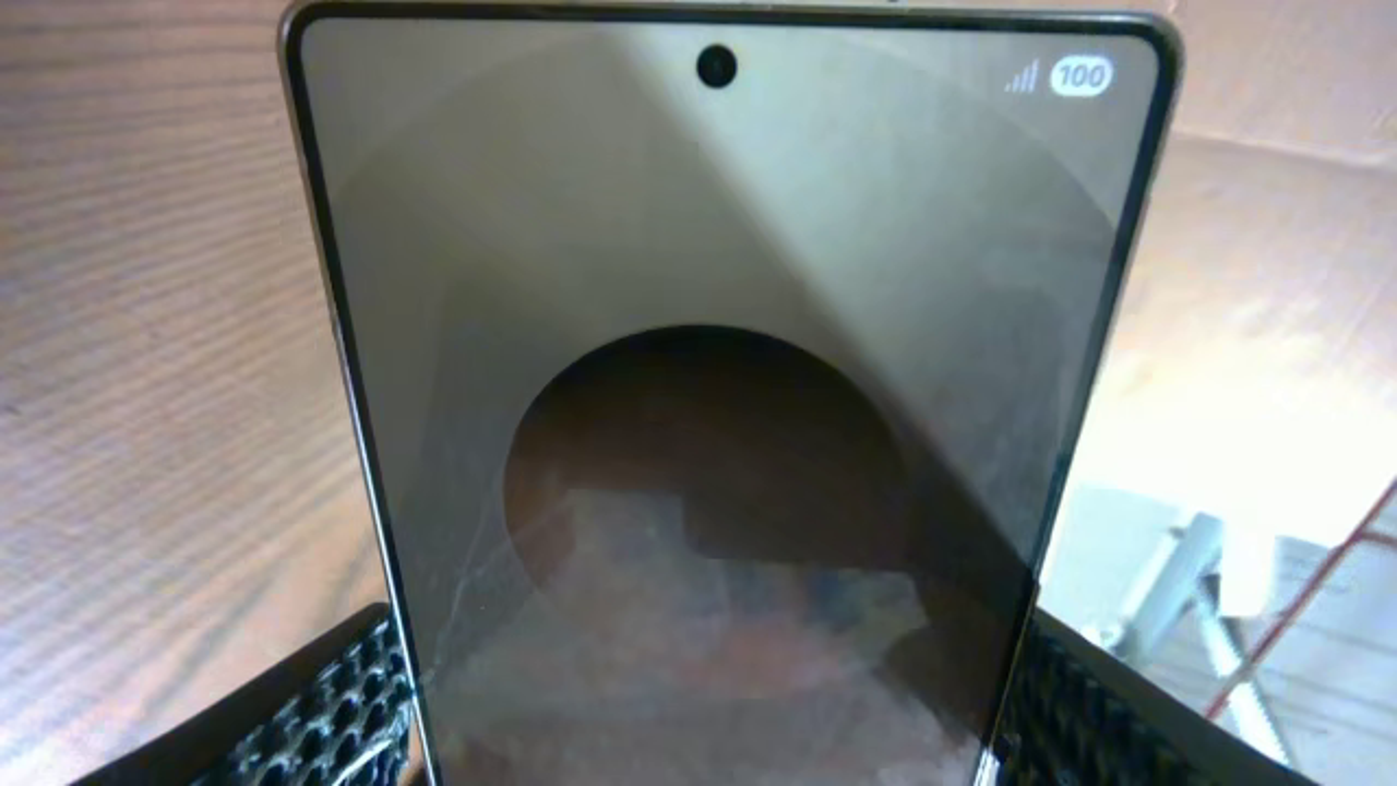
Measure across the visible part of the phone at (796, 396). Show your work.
Actual span ≈ 7.6 cm
Opposite edges: (349, 392), (1087, 399)
Apparent span = √((1087 - 349)² + (399 - 392)²) = 738 px
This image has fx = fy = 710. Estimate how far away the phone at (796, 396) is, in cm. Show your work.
Distance = focal length · actual span / apparent span = 710 · 7.6 / 738 = 7.3 cm
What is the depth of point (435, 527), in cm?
8.1
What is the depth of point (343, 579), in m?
0.270
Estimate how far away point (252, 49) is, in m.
0.174
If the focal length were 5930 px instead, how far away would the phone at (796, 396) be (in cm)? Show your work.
Distance = focal length · actual span / apparent span = 5930 · 7.6 / 738 = 61.1 cm
